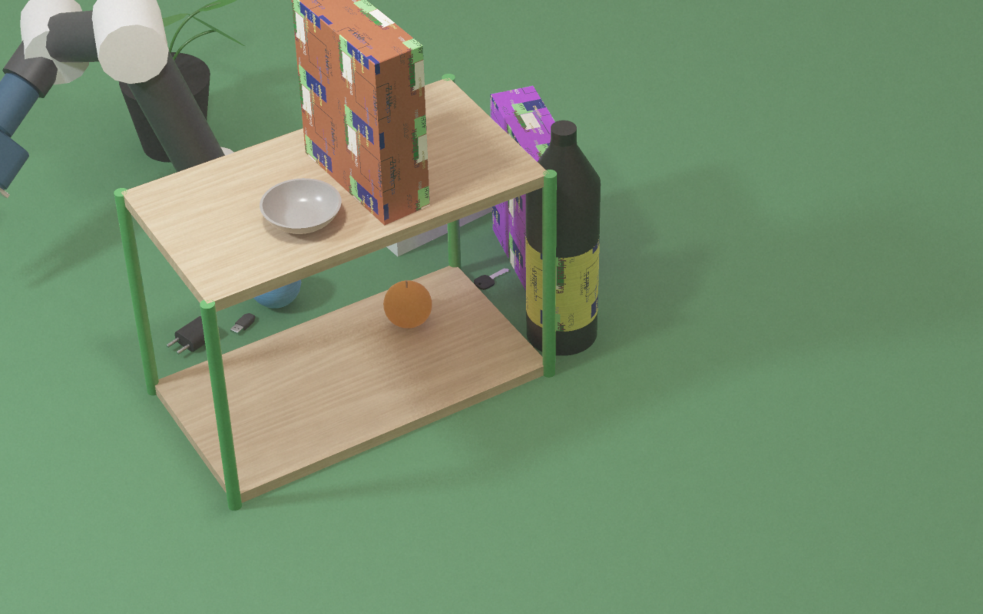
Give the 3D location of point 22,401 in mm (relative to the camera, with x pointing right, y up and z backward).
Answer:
(-563, -114, -2494)

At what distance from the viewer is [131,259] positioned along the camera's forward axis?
2.362 metres

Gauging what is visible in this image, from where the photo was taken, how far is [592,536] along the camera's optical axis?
7.589 feet

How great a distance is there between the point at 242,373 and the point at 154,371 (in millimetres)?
105

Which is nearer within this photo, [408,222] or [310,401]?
[408,222]

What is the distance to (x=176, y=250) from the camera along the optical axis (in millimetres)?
2229

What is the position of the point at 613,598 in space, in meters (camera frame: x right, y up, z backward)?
(0.132, -0.315, -2.244)

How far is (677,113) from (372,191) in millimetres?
798

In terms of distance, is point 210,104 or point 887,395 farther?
point 210,104

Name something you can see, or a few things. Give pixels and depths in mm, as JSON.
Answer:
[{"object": "key", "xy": [488, 280], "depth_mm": 2649}, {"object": "bottle", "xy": [568, 245], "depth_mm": 2430}]

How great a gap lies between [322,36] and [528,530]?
593mm

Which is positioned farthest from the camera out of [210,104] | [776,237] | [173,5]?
[173,5]

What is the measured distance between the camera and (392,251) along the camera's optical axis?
2697 millimetres

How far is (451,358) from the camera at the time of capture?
252.0cm

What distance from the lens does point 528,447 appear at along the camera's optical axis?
2.423m

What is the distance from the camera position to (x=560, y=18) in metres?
3.118

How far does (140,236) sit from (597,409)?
0.680m

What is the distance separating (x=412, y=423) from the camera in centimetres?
243.9
